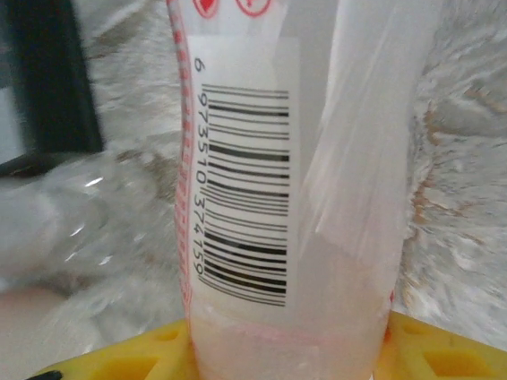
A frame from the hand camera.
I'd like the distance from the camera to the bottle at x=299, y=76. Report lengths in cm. Roughly 5.4 cm
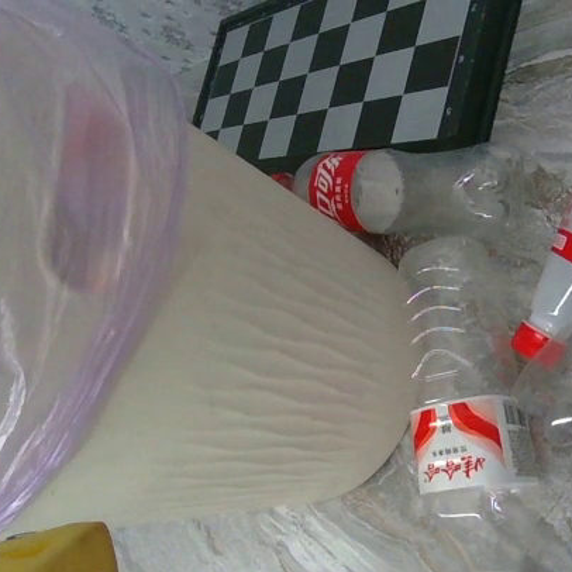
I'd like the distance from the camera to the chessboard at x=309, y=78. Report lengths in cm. Roughly 49.5 cm
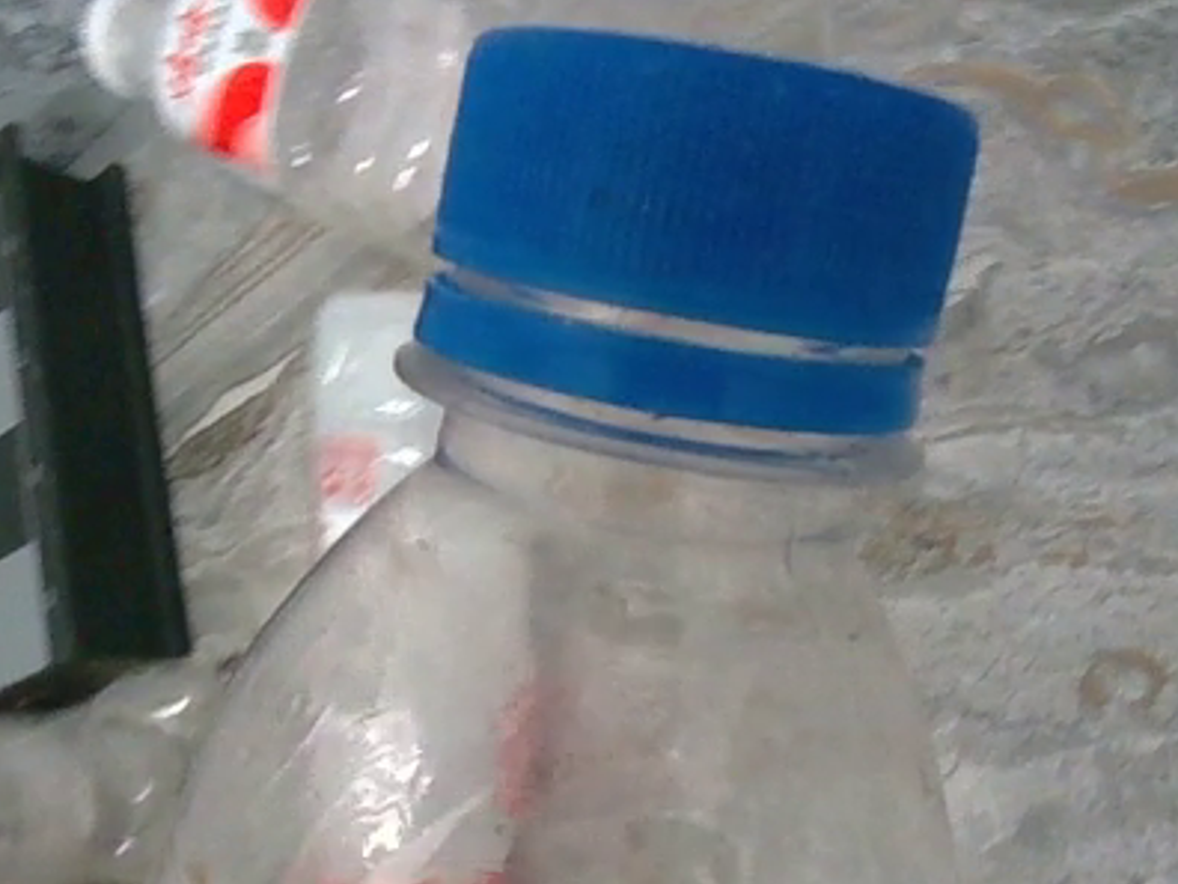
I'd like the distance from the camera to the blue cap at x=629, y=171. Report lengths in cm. Roughly 6.5 cm
